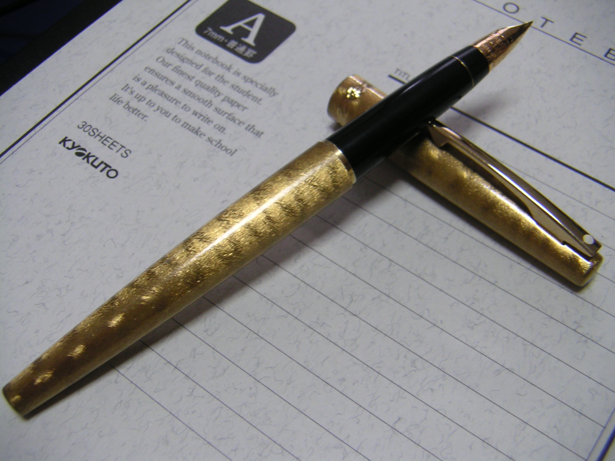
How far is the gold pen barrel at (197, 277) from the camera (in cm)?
12.7
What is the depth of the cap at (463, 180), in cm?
14.3
